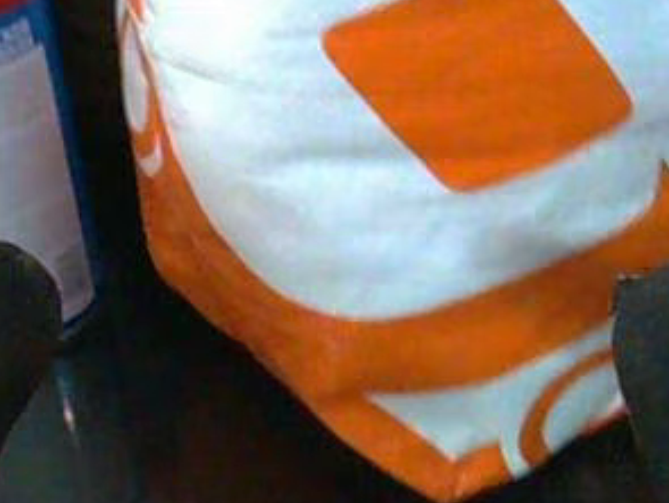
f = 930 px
**Question:** So how far away from us is point (667, 291) in this picture? Roughly is fine.
**Answer:** About 9cm from the camera.

**Question:** What's the range from the camera to point (23, 234)? Roughly is fine.
**Answer:** I'd estimate 34cm.

**Question:** Between point (23, 234) and point (667, 291), how far is it? Roughly is fine.
**Answer:** Looks like 28cm.

**Question:** What depth does the camera see point (413, 166) at? Roughly is fine.
**Answer:** Around 24cm.

**Question:** Along the viewing direction, how far away is point (329, 250)? Roughly is fine.
**Answer:** Approximately 25cm.

**Question:** Tell me the distance between the camera and point (198, 12). Roughly is fine.
**Answer:** Around 23cm.

